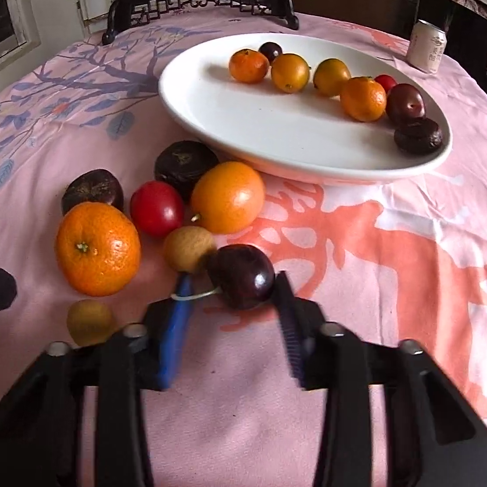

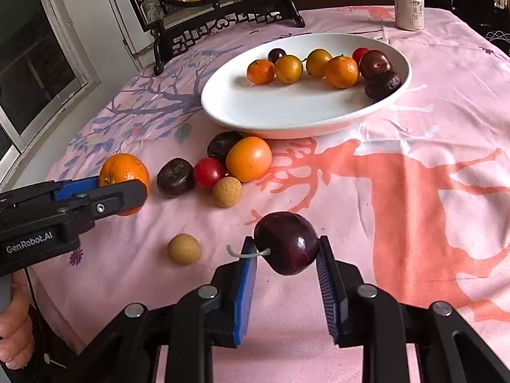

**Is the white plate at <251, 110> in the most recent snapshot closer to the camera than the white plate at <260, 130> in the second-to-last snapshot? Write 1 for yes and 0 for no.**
0

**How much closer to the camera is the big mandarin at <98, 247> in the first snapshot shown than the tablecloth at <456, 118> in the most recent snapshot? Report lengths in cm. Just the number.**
11

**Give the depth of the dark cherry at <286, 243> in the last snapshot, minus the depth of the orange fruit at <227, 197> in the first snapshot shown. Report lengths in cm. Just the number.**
-2

